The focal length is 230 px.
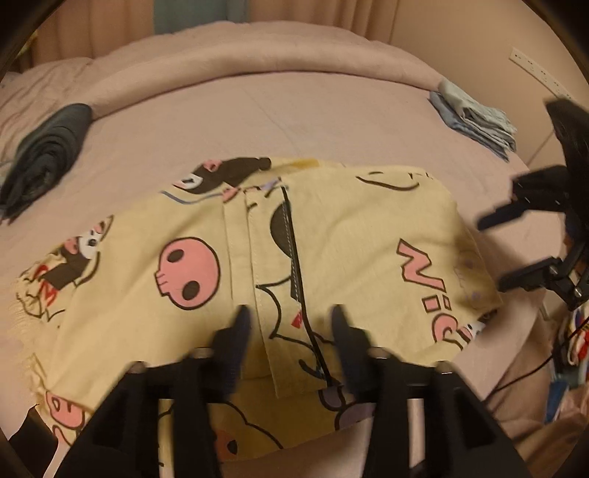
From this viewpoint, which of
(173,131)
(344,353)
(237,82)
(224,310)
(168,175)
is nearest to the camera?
(344,353)

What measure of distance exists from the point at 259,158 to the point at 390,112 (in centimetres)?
29.1

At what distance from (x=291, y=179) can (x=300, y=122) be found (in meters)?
0.13

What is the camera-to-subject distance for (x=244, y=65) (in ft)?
1.17

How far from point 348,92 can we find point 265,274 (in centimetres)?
40.6

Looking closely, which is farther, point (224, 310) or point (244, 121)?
point (244, 121)

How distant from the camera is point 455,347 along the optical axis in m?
0.13

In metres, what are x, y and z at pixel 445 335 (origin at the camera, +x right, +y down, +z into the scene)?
(0.116, 0.065, 0.137)

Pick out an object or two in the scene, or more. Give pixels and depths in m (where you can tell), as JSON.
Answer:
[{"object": "folded pale blue cloth", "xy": [474, 113]}, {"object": "dark rolled garment", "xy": [48, 153]}, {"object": "thick pink duvet roll", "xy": [257, 55]}, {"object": "pink bed", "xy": [295, 122], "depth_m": 0.268}]

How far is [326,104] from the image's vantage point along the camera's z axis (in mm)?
313

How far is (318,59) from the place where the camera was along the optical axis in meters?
0.39

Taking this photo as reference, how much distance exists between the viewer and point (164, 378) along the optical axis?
64 mm

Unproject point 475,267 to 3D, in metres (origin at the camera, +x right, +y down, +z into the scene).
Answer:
(0.179, 0.017, 0.172)

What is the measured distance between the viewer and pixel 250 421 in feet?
0.34

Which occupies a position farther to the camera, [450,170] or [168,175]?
[450,170]

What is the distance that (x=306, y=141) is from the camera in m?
0.24

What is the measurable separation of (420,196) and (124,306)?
0.953 ft

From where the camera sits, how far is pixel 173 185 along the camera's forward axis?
0.19 metres
